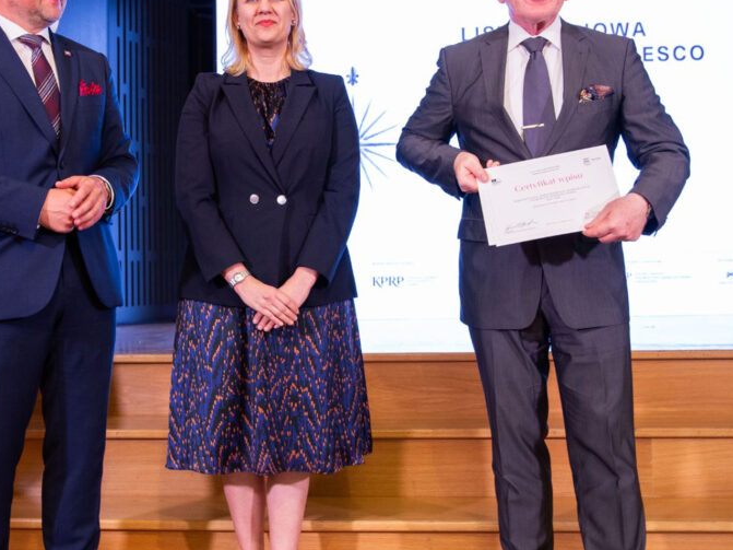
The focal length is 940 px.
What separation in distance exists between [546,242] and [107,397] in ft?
3.49

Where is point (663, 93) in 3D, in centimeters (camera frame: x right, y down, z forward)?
(186, -114, 602)

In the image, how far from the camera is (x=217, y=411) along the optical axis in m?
2.14

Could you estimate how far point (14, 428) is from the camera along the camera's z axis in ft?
6.63

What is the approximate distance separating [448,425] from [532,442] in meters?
0.68

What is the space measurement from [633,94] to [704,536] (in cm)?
114

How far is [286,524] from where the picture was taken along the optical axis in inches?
86.4

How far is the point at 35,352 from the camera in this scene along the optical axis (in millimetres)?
2029

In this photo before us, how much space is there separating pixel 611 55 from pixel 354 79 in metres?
3.95

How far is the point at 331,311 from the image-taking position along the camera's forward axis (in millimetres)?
2207

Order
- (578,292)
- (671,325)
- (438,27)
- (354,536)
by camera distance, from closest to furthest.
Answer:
1. (578,292)
2. (354,536)
3. (671,325)
4. (438,27)

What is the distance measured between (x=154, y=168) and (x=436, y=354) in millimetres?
4115

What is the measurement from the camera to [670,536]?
2441 millimetres

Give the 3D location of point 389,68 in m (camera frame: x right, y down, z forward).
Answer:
(0.14, -1.31, 5.93)

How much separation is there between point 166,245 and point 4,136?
15.5 ft

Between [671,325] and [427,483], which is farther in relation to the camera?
[671,325]

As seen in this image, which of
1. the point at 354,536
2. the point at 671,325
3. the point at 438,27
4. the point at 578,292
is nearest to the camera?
the point at 578,292

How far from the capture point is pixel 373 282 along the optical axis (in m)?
5.90

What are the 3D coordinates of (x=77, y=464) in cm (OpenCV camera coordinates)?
(-65, 43, 210)

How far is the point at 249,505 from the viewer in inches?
88.2

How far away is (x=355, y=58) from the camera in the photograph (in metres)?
5.96

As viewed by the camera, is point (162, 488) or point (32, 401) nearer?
point (32, 401)

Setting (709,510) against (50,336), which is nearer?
(50,336)
